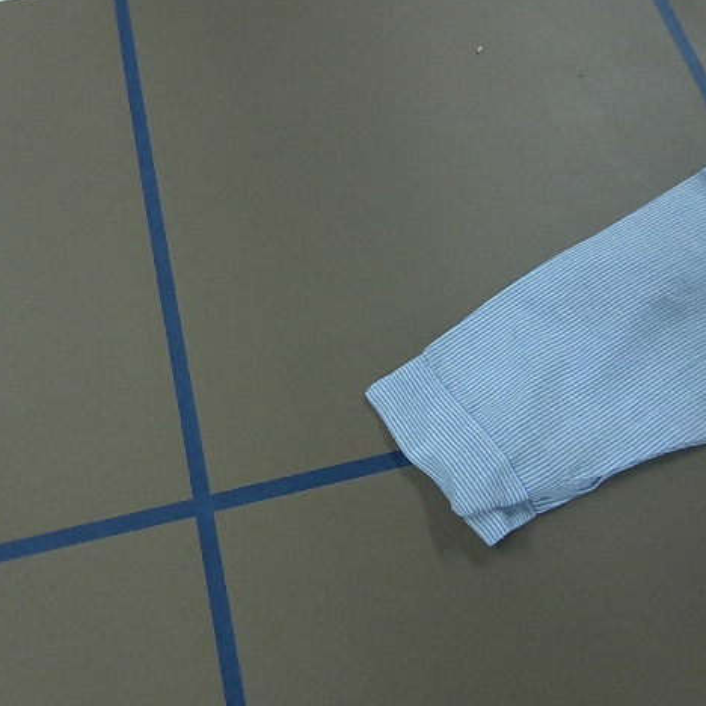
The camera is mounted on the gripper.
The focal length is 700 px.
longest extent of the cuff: 11 centimeters
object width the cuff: 4 centimeters
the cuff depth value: 41 centimeters
